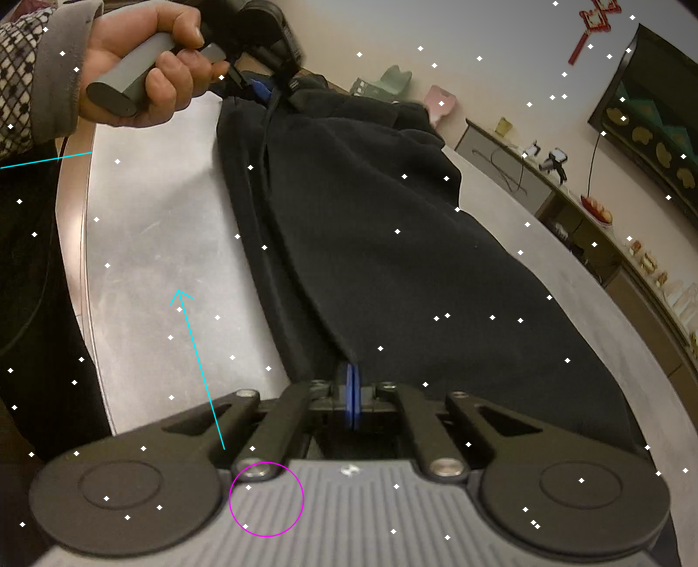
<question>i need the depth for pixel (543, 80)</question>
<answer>4ft.</answer>
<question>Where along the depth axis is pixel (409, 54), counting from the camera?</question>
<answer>6ft.</answer>
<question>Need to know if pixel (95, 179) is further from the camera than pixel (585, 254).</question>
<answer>No.</answer>
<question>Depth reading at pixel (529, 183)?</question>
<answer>4ft.</answer>
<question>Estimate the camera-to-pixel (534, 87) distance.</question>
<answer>4ft.</answer>
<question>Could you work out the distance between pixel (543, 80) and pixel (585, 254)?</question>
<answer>3ft.</answer>
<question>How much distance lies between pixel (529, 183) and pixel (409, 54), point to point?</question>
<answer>5ft.</answer>
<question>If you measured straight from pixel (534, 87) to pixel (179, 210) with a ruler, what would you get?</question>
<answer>7ft.</answer>
